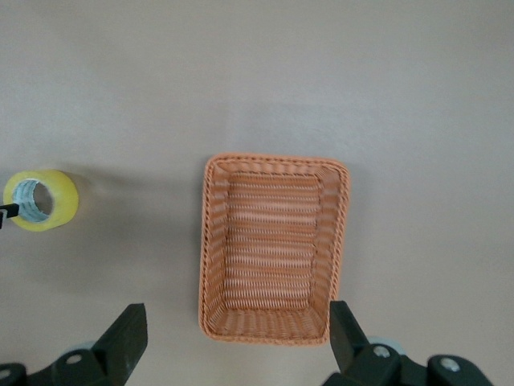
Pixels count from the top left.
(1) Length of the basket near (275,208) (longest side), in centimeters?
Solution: 33.5
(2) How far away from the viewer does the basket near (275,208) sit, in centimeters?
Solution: 58.0
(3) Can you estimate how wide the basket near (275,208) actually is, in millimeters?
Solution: 238
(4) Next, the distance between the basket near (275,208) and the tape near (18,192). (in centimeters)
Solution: 46.3
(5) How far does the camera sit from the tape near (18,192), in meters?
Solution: 0.551
